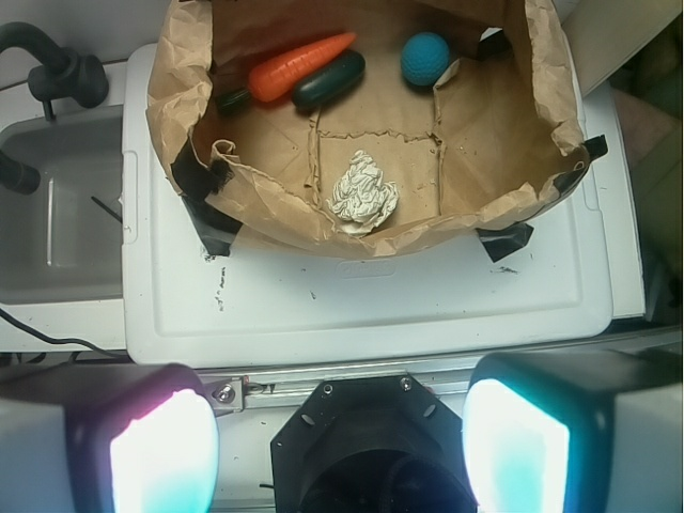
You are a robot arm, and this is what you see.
Question: Which one is more in the foreground, the grey sink at pixel (58,214) or the white lid at pixel (374,300)?
Answer: the white lid

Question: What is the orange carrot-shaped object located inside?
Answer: The orange carrot-shaped object is inside the brown paper bag.

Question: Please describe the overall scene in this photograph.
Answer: An open brown paper bag, held with pieces of black tape, rests on a white plastic surface and contains several small items. A grey basin with a dark tap is visible on the left. Parts of a gripper with brightly glowing areas appear along the bottom edge.

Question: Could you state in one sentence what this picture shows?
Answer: The picture shows a robot gripper's view of an open paper bag holding a toy-like carrot, a dark green elongated object, a blue ball and a crumpled whitish item.

